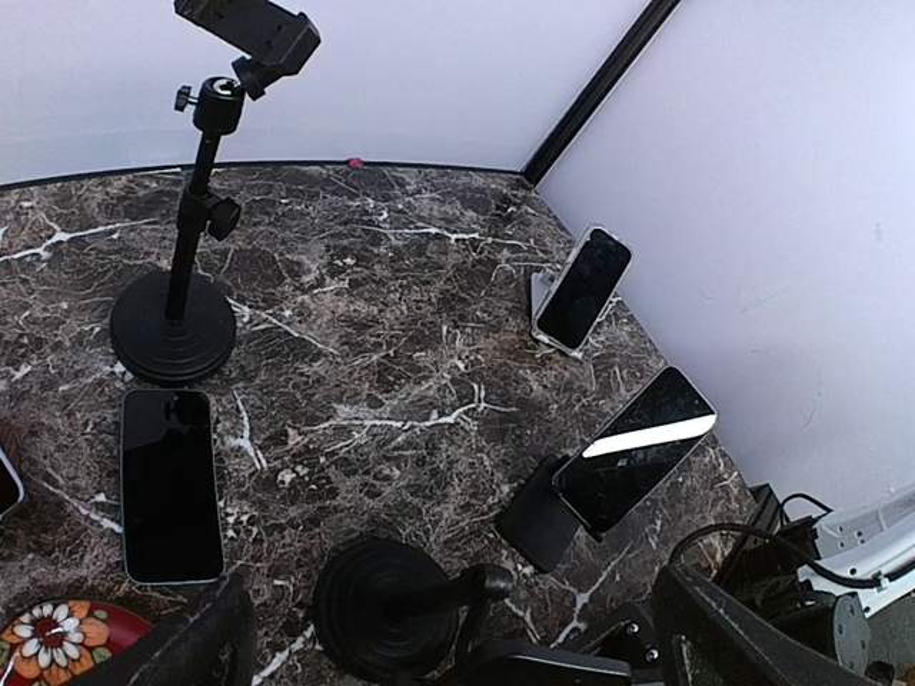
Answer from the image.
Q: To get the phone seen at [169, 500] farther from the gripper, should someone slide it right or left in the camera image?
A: left
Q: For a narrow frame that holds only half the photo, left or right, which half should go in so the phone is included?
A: left
